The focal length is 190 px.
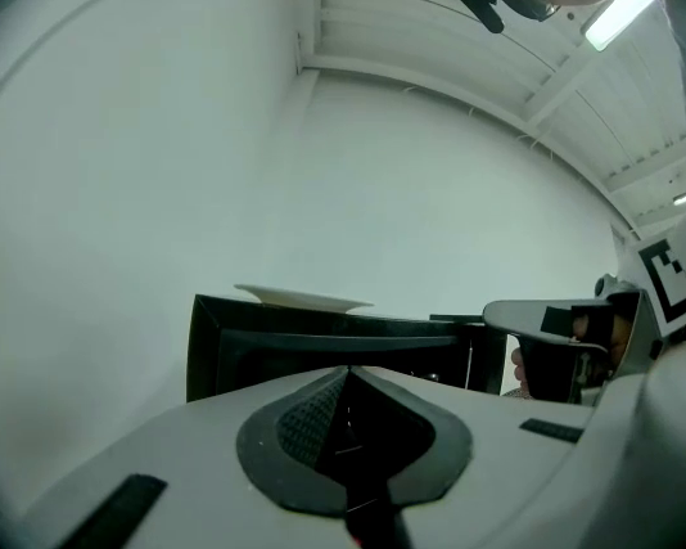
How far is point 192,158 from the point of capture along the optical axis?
445mm

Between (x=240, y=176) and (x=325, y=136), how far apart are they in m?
0.60

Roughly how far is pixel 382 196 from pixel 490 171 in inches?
36.15

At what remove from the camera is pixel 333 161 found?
3.323ft

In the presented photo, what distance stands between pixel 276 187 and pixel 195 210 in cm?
49.5

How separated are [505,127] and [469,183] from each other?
96.3 centimetres

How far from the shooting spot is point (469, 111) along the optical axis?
1120 millimetres

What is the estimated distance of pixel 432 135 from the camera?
1.09m

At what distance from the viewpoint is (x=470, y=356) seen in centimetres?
24.3

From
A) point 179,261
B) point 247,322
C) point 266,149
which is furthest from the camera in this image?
point 266,149

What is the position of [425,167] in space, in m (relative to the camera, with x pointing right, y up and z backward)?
(0.516, 0.669, -1.060)

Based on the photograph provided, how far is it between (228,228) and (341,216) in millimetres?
547

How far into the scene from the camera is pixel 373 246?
98.9 centimetres

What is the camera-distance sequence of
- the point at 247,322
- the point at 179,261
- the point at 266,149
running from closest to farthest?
1. the point at 247,322
2. the point at 179,261
3. the point at 266,149

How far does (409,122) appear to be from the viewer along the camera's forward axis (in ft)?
3.56

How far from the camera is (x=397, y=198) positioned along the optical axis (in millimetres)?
1024

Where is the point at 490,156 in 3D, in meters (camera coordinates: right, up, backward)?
(1.123, 0.908, -1.120)

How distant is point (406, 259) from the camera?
1.00 metres

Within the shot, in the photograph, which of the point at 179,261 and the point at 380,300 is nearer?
the point at 179,261

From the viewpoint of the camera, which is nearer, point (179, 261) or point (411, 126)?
point (179, 261)

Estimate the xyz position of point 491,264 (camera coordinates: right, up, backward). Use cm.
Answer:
(94.0, 6.3, -104.4)

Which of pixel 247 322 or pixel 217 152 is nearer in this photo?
pixel 247 322

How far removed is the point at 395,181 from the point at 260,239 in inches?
31.75
